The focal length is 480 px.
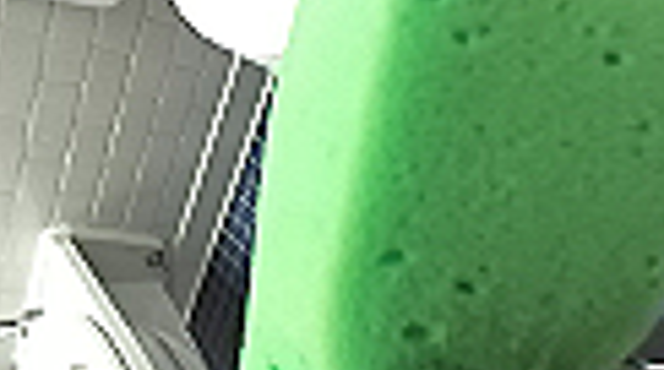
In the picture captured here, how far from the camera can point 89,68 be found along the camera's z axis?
89.4 centimetres

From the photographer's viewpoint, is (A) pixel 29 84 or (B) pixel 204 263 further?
(B) pixel 204 263

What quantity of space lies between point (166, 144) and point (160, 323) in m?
0.424

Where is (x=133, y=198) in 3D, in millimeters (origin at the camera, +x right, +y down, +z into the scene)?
(-470, 32, 1091)

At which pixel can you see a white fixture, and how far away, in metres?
(89, 318), 0.895 metres

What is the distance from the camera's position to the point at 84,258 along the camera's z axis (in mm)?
1034

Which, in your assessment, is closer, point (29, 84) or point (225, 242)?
point (29, 84)

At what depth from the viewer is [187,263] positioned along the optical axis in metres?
1.268

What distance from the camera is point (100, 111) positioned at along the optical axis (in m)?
0.948

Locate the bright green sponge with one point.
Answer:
(508,160)

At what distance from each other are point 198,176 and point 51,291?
417mm

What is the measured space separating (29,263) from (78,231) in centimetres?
12.3

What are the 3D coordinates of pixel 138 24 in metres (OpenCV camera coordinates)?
(-0.385, -0.319, 0.920)

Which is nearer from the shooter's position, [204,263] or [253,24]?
[253,24]

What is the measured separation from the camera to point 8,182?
2.916 ft

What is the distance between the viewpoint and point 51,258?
982 millimetres

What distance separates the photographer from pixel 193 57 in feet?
3.397

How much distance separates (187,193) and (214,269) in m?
0.230

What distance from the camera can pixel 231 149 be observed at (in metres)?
1.190
